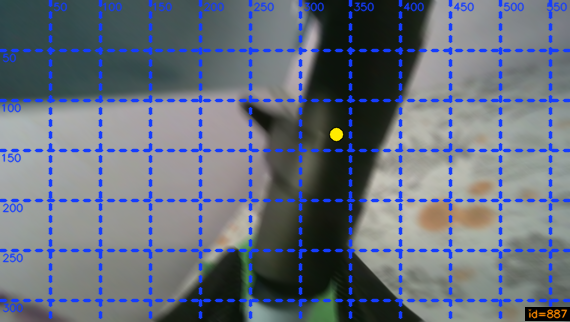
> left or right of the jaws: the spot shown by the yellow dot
For alignment with the spot shown by the yellow dot, the direction of travel is right.
